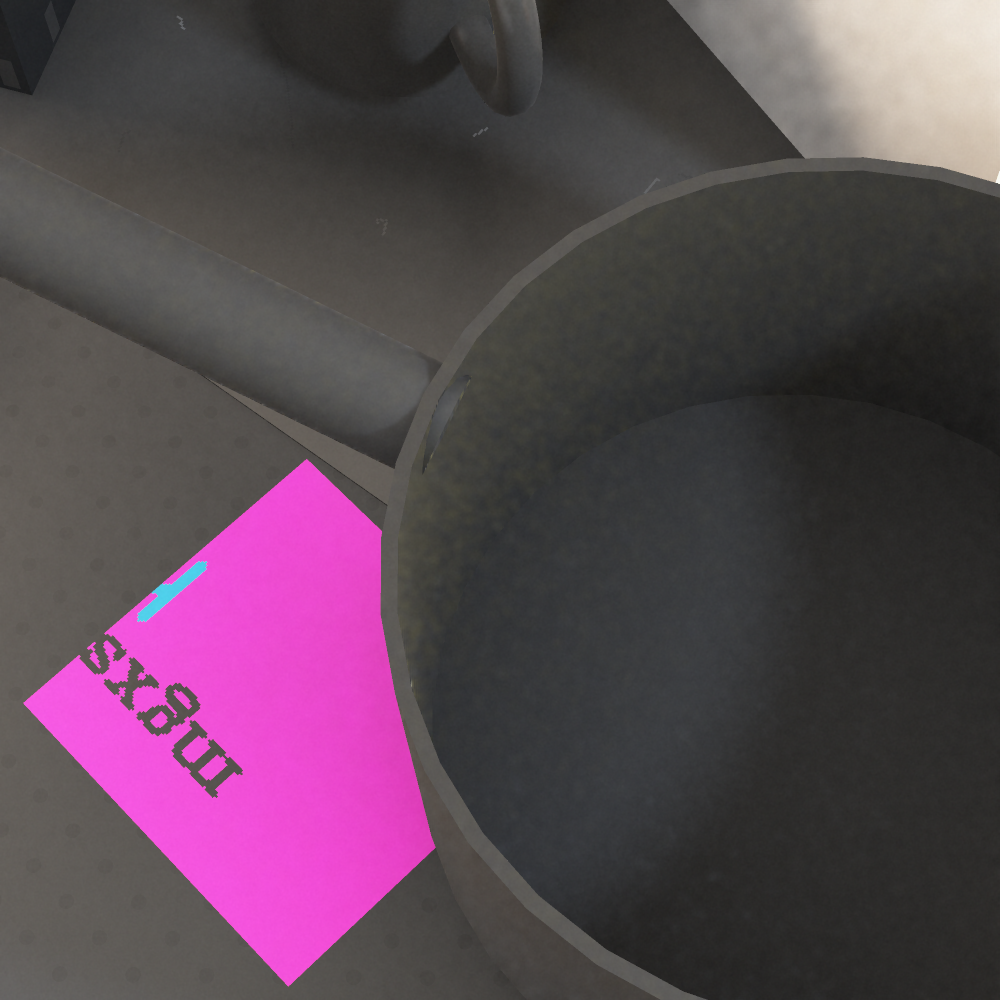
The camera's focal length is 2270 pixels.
Q: What is the depth value of the spot at pixel <205, 554>?
A: 20.0 inches
Q: Looking at this photo, what's the depth of the spot at pixel <548, 35>?
A: 22.1 inches
Q: Compute the depth of the spot at pixel <950, 674> in camera coordinates.
A: 19.2 inches
Q: how far the spot at pixel <964, 345> from the spot at pixel <575, 589>
A: 3.9 inches
Q: How far is it from the spot at pixel <205, 554> over to the spot at pixel <480, 271>?
A: 3.7 inches
